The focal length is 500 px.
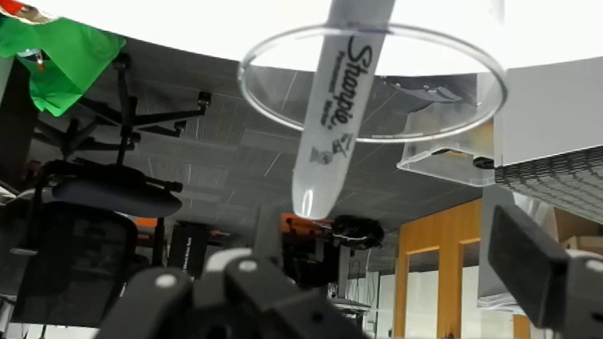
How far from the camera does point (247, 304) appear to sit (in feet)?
0.35

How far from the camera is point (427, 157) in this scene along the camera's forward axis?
237.3 cm

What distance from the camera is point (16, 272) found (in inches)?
110.42

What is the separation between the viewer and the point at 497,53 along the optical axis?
0.442ft

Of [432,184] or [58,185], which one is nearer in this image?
[58,185]

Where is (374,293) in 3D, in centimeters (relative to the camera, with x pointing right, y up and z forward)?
(83.2, -141.0, 564.6)

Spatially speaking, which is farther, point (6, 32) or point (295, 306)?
point (6, 32)

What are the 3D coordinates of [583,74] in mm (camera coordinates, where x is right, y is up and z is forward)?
(577, 194, 1030)

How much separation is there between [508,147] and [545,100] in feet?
0.41

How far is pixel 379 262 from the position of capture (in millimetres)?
5650

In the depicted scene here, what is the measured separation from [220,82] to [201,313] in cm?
216.1

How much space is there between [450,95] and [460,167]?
2357mm

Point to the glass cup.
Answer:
(460,3)

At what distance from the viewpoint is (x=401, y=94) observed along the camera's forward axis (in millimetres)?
184

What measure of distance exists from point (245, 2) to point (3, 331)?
15.744ft

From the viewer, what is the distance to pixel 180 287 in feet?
0.36

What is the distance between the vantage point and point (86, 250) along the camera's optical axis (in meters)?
2.75

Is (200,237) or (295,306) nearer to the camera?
(295,306)

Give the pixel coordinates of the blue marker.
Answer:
(347, 57)
